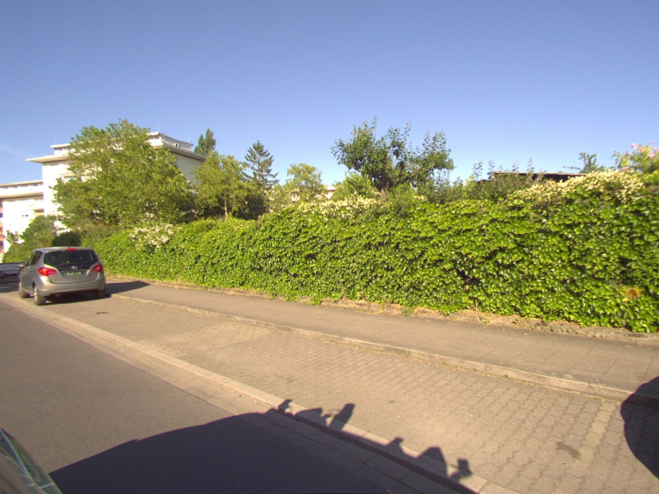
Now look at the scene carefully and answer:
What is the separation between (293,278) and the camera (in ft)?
32.6

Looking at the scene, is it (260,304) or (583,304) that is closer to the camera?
(583,304)

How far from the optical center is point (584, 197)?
543 cm

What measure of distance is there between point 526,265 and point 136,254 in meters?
15.5

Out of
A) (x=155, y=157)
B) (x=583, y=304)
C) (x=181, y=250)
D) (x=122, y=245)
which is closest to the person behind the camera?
(x=583, y=304)

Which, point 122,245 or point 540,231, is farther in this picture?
point 122,245

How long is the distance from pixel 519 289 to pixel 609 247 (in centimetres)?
132

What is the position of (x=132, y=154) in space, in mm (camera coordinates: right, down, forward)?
(-18561, -8413, 39090)

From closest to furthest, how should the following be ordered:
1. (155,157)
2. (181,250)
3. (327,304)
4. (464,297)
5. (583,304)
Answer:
(583,304), (464,297), (327,304), (181,250), (155,157)

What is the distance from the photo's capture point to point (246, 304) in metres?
9.04

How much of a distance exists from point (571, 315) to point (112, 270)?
18.5 m

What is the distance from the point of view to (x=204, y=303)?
31.6 ft

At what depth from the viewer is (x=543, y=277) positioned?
19.2 ft

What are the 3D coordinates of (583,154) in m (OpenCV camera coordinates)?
(17.00, -6.04, 27.11)

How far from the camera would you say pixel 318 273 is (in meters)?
9.19

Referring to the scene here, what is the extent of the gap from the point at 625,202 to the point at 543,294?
1.59 m

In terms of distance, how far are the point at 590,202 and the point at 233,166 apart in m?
52.2

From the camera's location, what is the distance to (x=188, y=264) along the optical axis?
13680 mm

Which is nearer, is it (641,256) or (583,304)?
(641,256)

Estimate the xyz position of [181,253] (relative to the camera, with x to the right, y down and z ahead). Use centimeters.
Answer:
(-500, 22, 1403)

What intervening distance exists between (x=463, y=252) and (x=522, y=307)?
1.19m

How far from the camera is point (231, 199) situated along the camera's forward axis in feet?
196

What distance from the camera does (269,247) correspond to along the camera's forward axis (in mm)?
10062
